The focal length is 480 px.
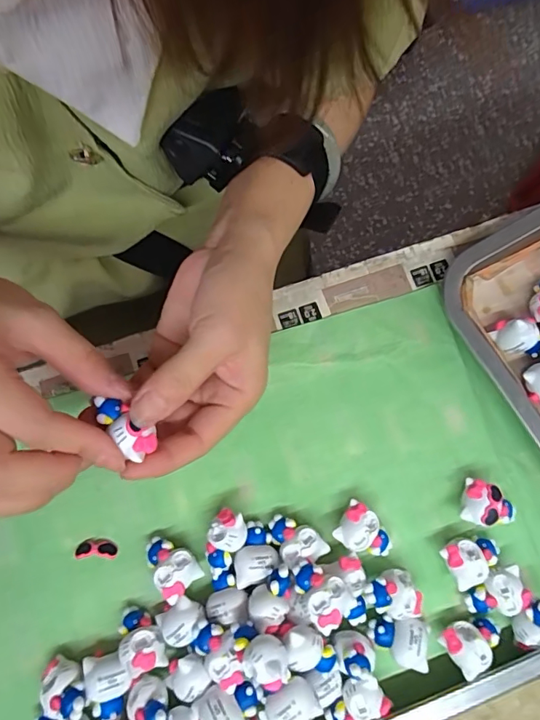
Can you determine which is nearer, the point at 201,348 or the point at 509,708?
the point at 201,348

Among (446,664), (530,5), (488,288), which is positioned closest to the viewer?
(446,664)

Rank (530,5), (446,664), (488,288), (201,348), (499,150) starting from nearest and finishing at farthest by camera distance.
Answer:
(201,348) < (446,664) < (488,288) < (499,150) < (530,5)

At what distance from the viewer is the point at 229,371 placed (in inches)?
9.17

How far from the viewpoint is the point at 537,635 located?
0.873ft

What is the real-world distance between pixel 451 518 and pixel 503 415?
0.243ft

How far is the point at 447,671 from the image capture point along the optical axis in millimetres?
266

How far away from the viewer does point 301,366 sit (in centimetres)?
31.3

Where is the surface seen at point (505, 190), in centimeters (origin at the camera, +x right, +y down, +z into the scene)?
(59.2, -42.5, 121.1)

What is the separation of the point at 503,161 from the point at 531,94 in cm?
25.0

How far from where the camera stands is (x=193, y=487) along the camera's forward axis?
29.5 cm

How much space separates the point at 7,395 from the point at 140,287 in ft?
0.72

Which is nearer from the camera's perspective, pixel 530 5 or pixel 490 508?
pixel 490 508

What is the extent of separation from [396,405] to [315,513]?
3.37 inches

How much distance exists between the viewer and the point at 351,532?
0.903 feet

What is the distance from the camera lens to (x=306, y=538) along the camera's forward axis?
0.905 ft

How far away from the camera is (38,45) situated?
0.18 metres

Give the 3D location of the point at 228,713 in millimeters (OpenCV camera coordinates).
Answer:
(-21, 177, 241)

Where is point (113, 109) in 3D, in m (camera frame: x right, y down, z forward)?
(-0.069, -0.111, 0.213)

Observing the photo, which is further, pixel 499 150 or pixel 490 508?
pixel 499 150

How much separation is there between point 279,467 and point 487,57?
1.48m

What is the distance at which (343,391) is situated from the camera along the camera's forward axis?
311 mm
